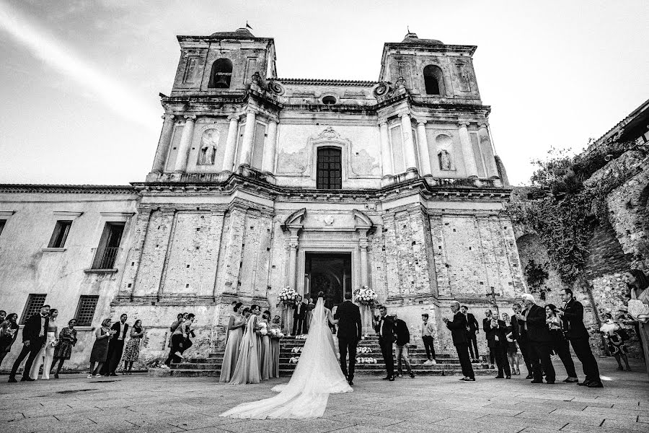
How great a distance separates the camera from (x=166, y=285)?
1400cm

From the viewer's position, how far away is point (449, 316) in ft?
45.6

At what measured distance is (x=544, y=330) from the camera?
7.04 meters

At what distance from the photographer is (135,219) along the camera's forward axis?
15516mm

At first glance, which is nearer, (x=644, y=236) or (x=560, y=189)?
(x=644, y=236)

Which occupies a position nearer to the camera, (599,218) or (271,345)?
(271,345)

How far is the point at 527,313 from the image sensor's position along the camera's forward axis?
24.2ft

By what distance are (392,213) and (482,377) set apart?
8.26 metres

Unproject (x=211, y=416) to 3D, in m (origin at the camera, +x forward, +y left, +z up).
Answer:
(3.72, 1.31, -2.31)

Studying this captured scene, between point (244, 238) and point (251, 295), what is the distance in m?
2.56

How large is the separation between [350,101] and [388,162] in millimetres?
5083

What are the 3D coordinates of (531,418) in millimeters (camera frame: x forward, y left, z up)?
(3625, -2328, -2271)

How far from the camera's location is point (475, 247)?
15289mm

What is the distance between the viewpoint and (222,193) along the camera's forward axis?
15711mm

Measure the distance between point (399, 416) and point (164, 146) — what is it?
1745cm

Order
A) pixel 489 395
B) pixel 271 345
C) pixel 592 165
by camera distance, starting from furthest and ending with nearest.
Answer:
1. pixel 592 165
2. pixel 271 345
3. pixel 489 395

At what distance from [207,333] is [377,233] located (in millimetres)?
8778

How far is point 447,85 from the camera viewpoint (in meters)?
19.9

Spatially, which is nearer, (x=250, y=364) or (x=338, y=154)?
(x=250, y=364)

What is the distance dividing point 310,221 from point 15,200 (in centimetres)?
1457

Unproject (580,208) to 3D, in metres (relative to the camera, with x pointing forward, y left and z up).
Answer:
(16.75, -13.31, 0.43)

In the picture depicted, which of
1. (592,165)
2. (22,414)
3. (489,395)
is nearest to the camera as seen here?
(22,414)

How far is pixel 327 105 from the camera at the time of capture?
18750 millimetres
